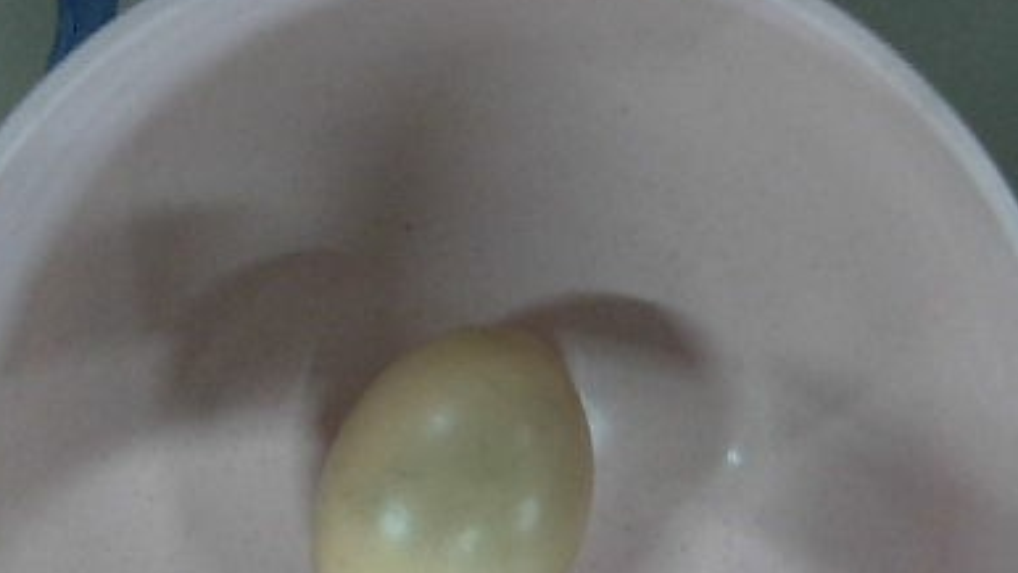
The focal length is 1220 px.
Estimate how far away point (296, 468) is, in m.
0.208
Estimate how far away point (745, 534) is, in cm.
21.4
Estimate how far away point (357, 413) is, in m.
0.192
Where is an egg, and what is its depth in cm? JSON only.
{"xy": [454, 500], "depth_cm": 18.2}
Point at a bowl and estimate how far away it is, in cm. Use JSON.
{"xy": [818, 241], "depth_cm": 19.5}
